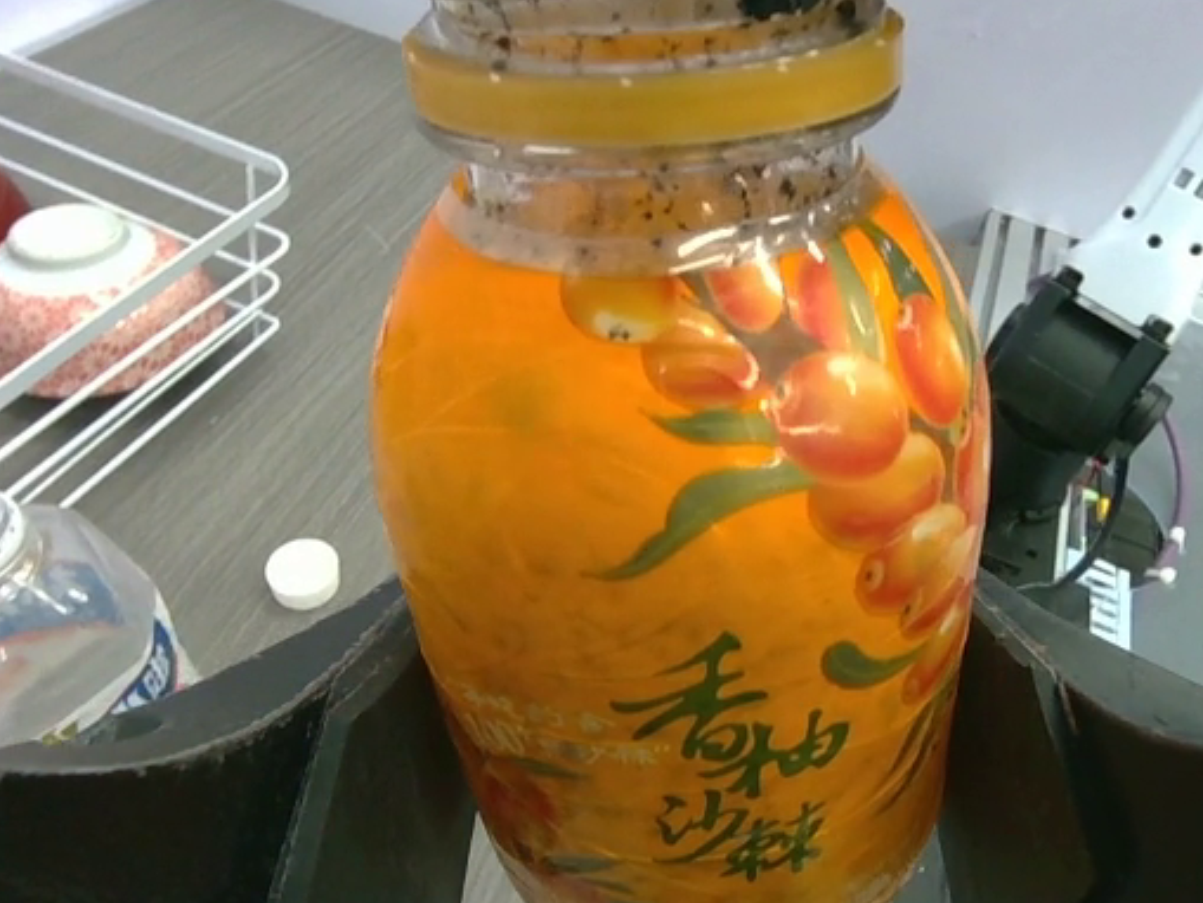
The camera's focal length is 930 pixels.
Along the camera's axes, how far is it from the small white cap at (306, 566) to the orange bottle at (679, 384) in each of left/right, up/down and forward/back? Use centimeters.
19.0 centimetres right / 6.1 centimetres up / 35.5 centimetres back

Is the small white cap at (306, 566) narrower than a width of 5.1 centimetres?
yes

